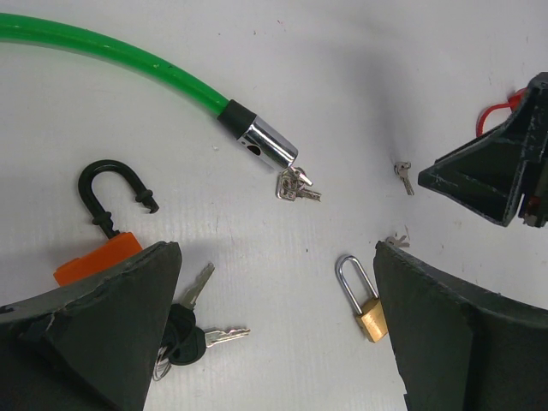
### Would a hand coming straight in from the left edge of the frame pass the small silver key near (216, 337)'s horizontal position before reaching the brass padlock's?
yes

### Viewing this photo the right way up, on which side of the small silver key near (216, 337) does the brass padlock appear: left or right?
right

